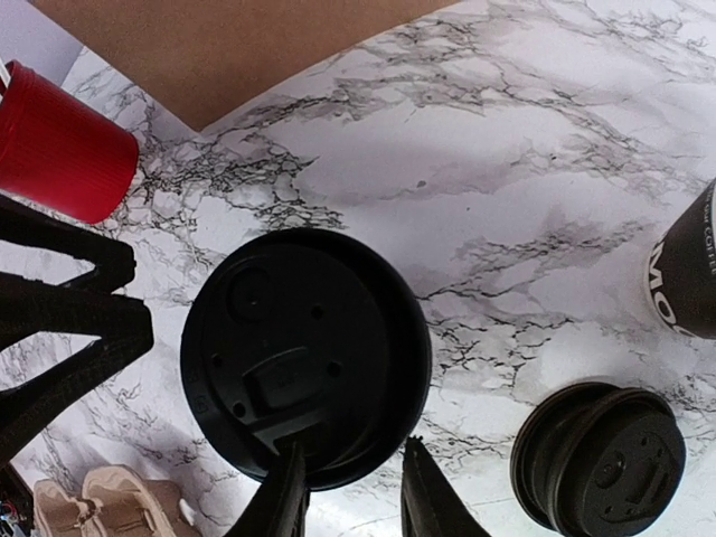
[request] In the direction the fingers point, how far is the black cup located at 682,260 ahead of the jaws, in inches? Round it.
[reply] Approximately 2 in.
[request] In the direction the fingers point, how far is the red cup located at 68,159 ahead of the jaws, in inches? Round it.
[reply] Approximately 8 in.
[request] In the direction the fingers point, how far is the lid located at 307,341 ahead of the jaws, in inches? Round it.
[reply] Approximately 1 in.
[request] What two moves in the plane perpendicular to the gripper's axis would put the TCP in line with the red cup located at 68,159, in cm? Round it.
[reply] To line the gripper up with the red cup located at 68,159 in its own frame, it should move 24 cm to the left and 5 cm up.
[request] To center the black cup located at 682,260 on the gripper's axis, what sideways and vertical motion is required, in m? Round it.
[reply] You'd move 0.15 m to the right and 0.03 m up.
